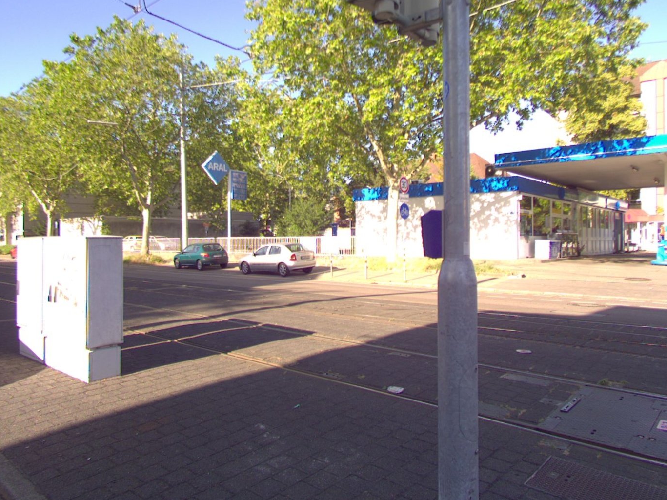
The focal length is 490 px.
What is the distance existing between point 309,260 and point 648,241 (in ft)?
137

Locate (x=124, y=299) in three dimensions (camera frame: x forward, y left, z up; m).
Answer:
(4.95, 2.13, -0.49)

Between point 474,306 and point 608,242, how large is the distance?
32.5 m

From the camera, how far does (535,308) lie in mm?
9802

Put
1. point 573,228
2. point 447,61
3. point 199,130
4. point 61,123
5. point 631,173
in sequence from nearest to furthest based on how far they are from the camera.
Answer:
point 447,61
point 631,173
point 61,123
point 573,228
point 199,130

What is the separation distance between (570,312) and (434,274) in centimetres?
1034

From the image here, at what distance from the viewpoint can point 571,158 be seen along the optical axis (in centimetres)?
2099

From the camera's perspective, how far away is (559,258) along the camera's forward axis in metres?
24.4

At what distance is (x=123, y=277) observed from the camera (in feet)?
16.1

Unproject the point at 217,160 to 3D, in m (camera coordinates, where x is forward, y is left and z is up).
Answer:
(30.56, 7.33, 5.51)

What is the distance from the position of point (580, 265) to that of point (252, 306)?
16914 mm

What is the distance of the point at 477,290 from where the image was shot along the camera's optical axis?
612 inches

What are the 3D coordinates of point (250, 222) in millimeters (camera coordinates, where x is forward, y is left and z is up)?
(58717, 10123, 3214)

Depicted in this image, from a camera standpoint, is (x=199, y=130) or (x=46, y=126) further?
(x=199, y=130)

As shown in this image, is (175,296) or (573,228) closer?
(175,296)

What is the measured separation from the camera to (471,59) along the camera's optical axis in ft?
6.29

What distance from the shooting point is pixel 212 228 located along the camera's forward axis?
51.7 m

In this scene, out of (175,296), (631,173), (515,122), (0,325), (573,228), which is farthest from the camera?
(573,228)

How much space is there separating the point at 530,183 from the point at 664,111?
120 ft

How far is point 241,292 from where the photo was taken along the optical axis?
13051 mm

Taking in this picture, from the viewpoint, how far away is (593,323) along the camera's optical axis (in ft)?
25.5

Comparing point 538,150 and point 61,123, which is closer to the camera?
point 538,150

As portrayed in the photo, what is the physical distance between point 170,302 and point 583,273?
14683mm
